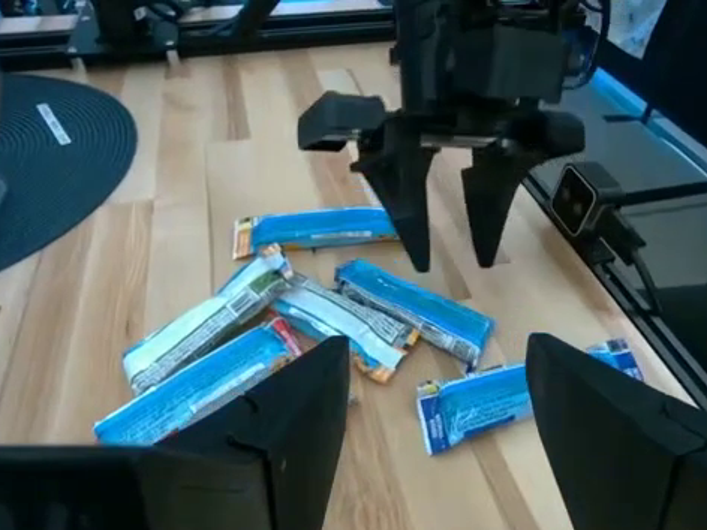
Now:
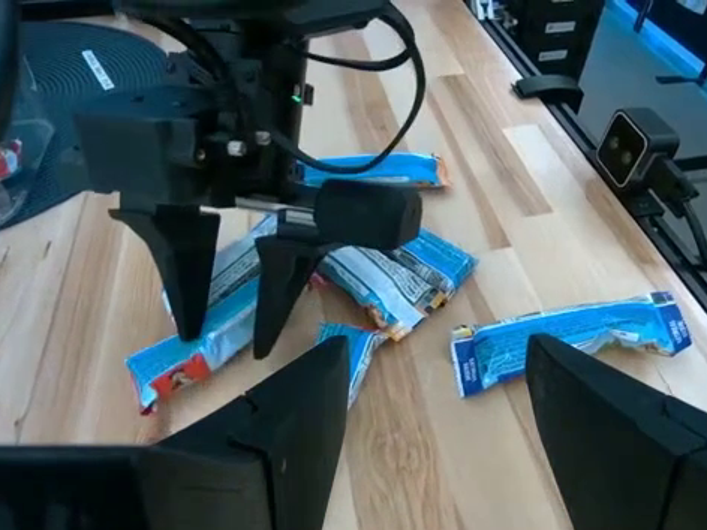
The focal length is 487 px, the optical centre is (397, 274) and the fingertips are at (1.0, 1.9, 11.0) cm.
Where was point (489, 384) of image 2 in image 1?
[455, 440]
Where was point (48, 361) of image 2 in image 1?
out of view
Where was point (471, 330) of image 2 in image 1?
[436, 385]
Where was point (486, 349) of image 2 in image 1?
[451, 405]
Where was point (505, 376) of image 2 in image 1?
[472, 431]
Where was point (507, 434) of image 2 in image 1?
[475, 493]
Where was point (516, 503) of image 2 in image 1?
out of view
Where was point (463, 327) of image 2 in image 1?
[428, 383]
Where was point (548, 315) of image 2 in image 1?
[511, 368]
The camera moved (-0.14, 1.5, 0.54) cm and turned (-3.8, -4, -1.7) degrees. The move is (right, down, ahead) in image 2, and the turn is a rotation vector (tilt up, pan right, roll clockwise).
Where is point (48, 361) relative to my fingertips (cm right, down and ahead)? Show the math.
In image 1: out of view, so can't triangulate
Depth ~ 27.5 cm
Right of the camera ~ -20.0 cm
Down from the camera ~ 5.0 cm
Offset = (right, down, depth) - fingertips = (-20.0, 5.0, 27.5) - (1.0, 1.9, 11.0) = (-21.0, 3.1, 16.5) cm
Between the fingers? no
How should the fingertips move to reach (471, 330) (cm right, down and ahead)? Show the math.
In image 1: (436, 385)
Lens distortion: small
Without the rotation = (436, 385) rotated by (3.8, 4, 1.7) degrees = (467, 354)
Parallax in y = 354 - 330 = 24 px
Pixels from centre = 354 - 274 = 80 px
Depth = (focal length * move down - pixels from centre * move ahead) / parallax = (487 * 1.5 - 80 * 0.54) / 24 = (730.5 - 43.2) / 24 = 687.3 / 24 = 28.6 cm
Right of the camera = (x - centre x) * depth / focal length = (471 - 397) * 28.6 / 487 = 4.3 cm
Down from the camera = (y - centre y) * depth / focal length = (330 - 274) * 28.6 / 487 = 3.3 cm
Offset = (right, down, depth) - fingertips = (4.3, 3.3, 28.6) - (1.0, 1.9, 11.0) = (3.3, 1.4, 17.6) cm
Between the fingers? no
